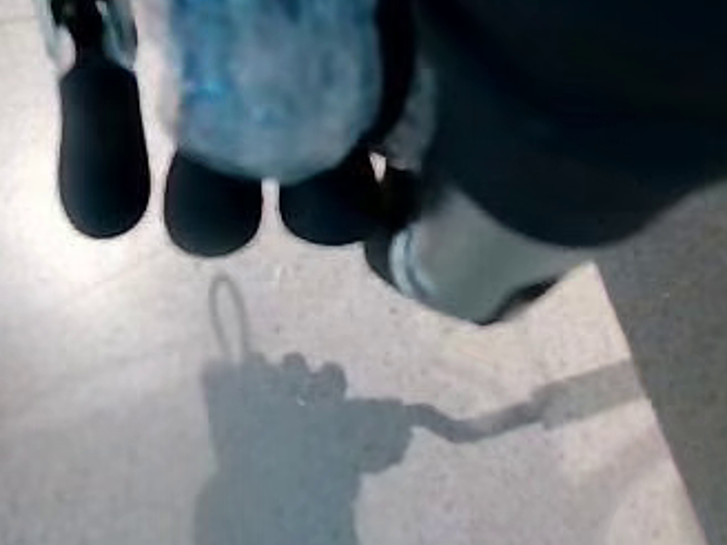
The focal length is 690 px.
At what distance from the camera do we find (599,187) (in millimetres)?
101

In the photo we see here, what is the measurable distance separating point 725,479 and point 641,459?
5.3 centimetres

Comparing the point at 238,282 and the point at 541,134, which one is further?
the point at 238,282

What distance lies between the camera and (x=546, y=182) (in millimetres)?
104

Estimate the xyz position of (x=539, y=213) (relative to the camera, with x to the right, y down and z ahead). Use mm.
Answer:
(27, -9, 110)

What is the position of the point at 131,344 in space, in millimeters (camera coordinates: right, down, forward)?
(-129, 40, 371)

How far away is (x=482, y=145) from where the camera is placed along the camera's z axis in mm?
105

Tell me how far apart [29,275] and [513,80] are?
341 mm

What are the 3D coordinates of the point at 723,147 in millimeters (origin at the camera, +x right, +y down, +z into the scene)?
(46, -16, 95)

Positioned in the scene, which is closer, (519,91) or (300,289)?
(519,91)

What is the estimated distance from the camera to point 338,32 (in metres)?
0.086

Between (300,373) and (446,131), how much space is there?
29.3 cm

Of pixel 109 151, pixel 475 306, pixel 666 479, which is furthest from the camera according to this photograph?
pixel 666 479

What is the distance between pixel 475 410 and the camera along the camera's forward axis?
0.407 meters

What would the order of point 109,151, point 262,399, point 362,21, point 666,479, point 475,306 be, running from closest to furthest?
point 362,21 → point 109,151 → point 475,306 → point 262,399 → point 666,479

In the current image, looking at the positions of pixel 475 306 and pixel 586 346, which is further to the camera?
pixel 586 346

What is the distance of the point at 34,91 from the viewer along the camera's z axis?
0.394 metres

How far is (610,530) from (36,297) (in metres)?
0.349

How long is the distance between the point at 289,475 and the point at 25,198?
0.708 feet

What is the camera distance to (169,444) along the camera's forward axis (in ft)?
1.192

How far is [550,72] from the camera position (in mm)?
91

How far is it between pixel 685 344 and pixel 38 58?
43.1 centimetres

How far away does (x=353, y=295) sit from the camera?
1.334 ft
